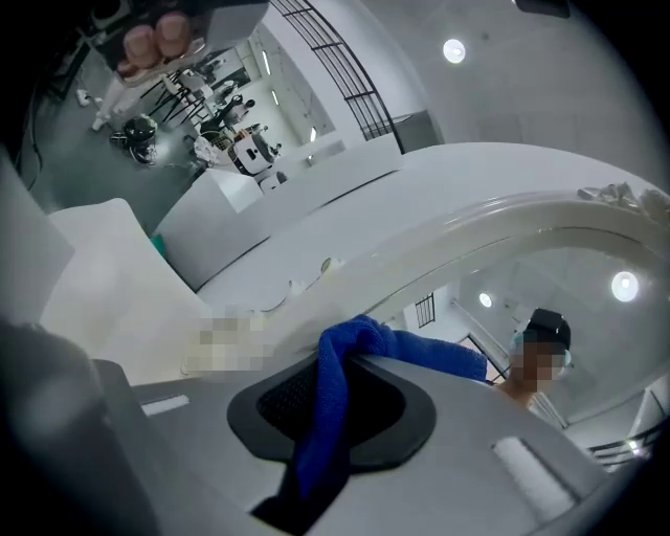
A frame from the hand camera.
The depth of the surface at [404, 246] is 15.9 cm.
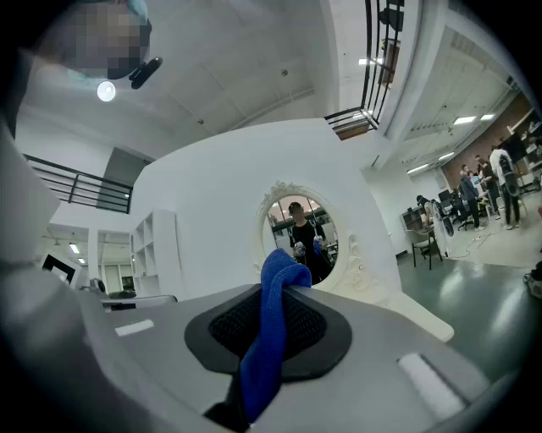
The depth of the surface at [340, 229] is 63.3 cm.
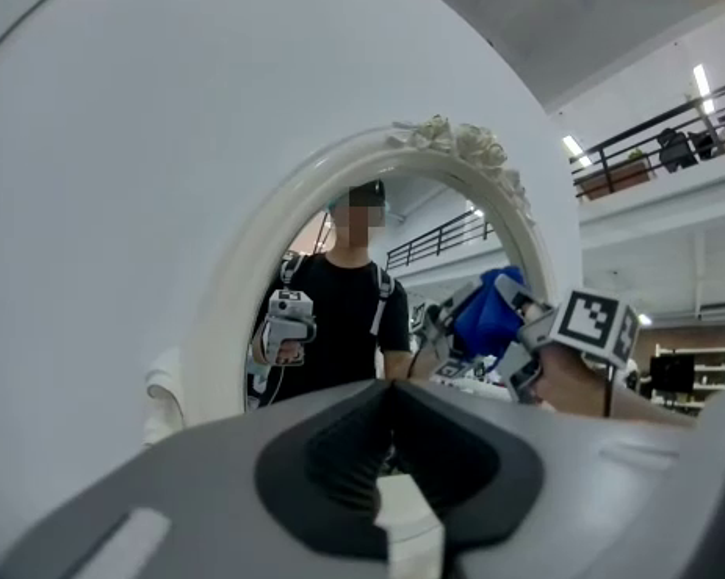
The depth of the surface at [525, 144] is 44.2 cm.
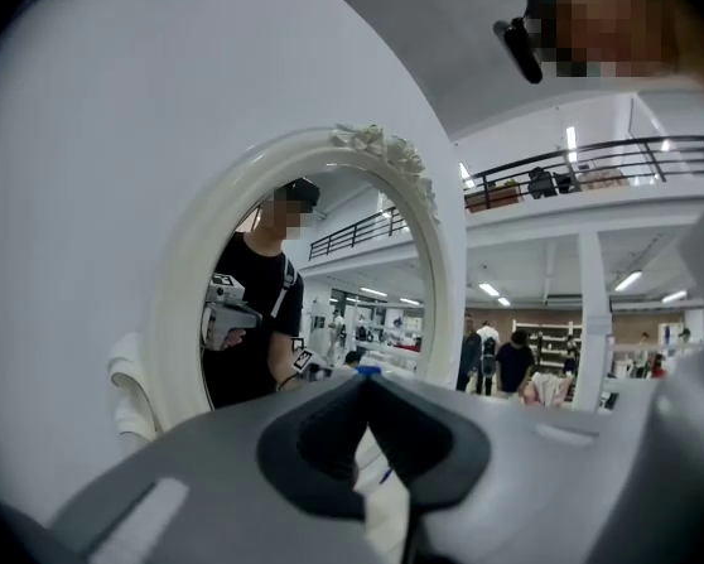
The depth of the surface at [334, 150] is 24.0 cm.
